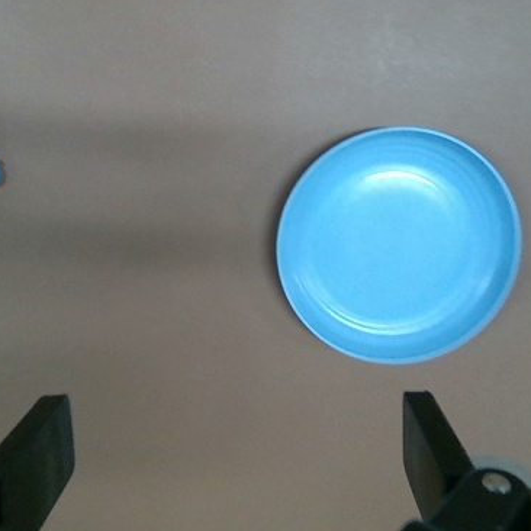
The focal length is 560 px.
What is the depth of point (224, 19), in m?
0.442
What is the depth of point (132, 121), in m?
0.456
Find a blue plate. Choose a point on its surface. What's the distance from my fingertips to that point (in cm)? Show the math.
Where the fingertips would meet: pixel (239, 401), depth: about 16.4 cm
Blue plate: pixel (399, 237), depth: about 46.9 cm
Forward = object depth - fingertip depth = 46.9 - 16.4 = 30.5 cm
Right of the fingertips: about 11.4 cm
Down from the fingertips: about -2.6 cm
Total distance = sqrt(forward^2 + right^2 + down^2) = sqrt(30.5^2 + 11.4^2 + (-2.6)^2) = 32.7 cm
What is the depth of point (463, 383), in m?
0.494
